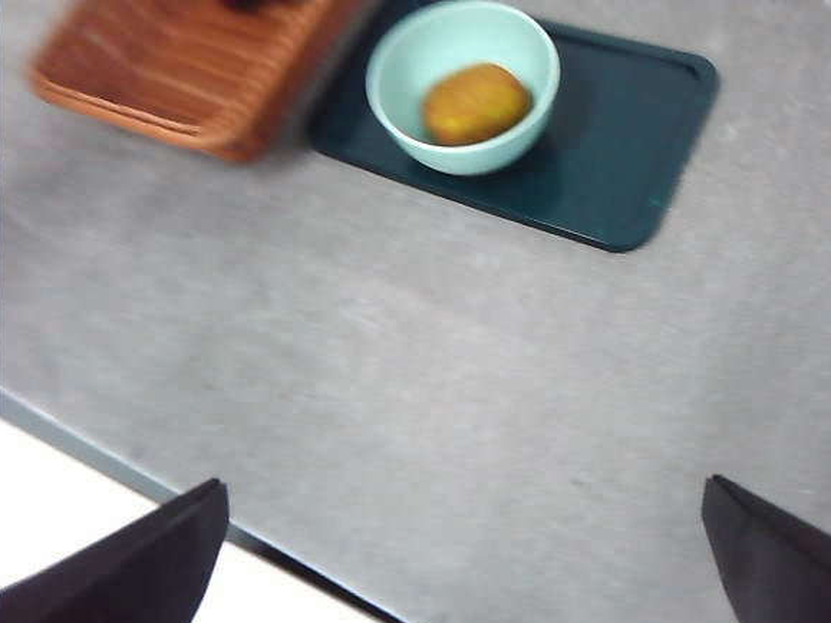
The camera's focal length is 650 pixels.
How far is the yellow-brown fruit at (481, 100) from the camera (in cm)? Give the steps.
Actual size ~ 6.8 cm
Opposite edges: (424, 129), (519, 81)
Apparent size = sqrt((519 - 424)**2 + (129 - 81)**2) = 106 px
Distance from the camera = focal length * actual size / apparent size = 650 * 6.8 / 106 = 41.7 cm
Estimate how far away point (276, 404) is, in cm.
40.9
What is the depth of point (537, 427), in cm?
38.0
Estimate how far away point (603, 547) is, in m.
0.351
